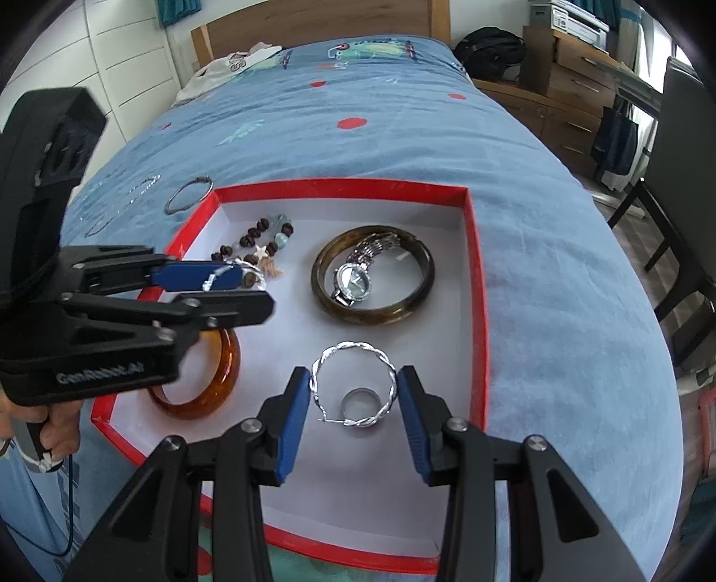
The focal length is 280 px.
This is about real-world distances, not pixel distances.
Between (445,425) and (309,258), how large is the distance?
146 millimetres

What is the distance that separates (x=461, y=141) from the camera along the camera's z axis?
0.897 ft

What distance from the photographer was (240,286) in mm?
179

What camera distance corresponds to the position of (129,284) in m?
0.121

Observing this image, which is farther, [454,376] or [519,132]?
[519,132]

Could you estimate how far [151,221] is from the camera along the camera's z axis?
0.836 feet

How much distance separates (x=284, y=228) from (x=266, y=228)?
0.82 inches

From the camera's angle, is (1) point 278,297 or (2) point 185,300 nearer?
(2) point 185,300

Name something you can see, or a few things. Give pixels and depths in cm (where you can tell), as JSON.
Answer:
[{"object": "small ring", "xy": [358, 403]}, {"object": "silver chain", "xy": [121, 204]}, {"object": "red-rimmed white tray", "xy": [475, 287], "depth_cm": 12.6}, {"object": "amber bangle", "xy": [215, 385]}, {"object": "watch", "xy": [354, 280], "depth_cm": 16.7}, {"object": "matching twisted silver hoop", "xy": [351, 347]}]

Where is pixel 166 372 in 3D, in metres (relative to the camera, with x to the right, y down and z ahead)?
(-0.061, 0.023, 0.072)

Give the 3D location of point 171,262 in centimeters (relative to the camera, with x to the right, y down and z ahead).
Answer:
(-10.7, -2.3, 13.5)

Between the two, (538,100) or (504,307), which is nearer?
(504,307)

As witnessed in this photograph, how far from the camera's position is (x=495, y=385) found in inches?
4.83

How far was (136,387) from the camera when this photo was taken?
6.6cm

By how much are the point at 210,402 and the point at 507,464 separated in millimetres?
144

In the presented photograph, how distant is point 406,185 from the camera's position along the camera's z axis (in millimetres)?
169

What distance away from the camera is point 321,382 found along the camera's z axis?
14.0 centimetres

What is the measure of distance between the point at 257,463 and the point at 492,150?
356 millimetres
